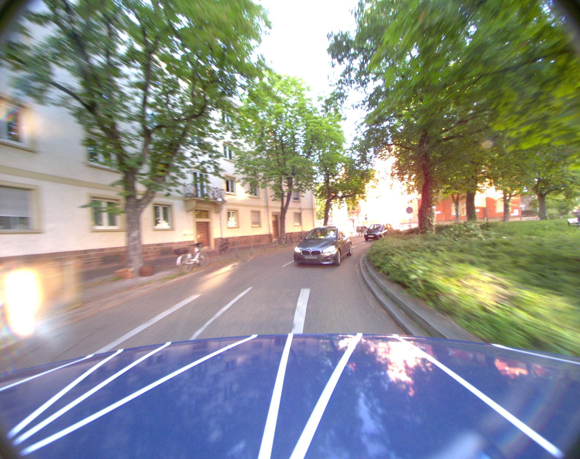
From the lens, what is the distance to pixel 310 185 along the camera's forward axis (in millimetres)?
22240

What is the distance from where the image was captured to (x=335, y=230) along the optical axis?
972cm

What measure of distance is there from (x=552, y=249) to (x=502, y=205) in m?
41.2

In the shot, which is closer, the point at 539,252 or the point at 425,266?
the point at 425,266

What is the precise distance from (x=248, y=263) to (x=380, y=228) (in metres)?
14.8

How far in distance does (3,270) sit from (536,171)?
24.1 m

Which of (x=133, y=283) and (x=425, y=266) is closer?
(x=425, y=266)

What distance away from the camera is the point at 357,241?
1918 cm

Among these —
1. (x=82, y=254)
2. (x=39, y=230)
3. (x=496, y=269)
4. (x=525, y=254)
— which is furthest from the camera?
(x=82, y=254)

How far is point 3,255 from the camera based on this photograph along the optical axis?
6.81 m

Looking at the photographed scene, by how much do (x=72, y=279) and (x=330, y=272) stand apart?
33.1 feet

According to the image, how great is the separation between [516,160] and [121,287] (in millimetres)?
15514

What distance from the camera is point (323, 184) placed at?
2207 cm

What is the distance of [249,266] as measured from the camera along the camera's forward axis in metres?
9.78

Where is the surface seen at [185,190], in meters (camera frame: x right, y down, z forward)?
(-7.46, -2.88, 14.33)

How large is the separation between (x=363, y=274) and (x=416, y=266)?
228cm

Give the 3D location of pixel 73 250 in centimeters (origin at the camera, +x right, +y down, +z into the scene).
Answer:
(-923, 77, 865)

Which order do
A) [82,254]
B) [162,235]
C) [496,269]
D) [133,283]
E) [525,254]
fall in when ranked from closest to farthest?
[496,269] < [525,254] < [133,283] < [82,254] < [162,235]

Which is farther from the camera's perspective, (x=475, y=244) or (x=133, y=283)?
(x=133, y=283)

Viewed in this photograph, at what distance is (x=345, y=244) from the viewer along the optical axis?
9.21 meters

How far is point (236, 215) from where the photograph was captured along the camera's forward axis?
18.9 meters

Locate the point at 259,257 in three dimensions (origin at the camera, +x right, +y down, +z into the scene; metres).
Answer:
(-1.95, 1.58, 12.71)

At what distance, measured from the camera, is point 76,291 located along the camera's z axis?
6.21m
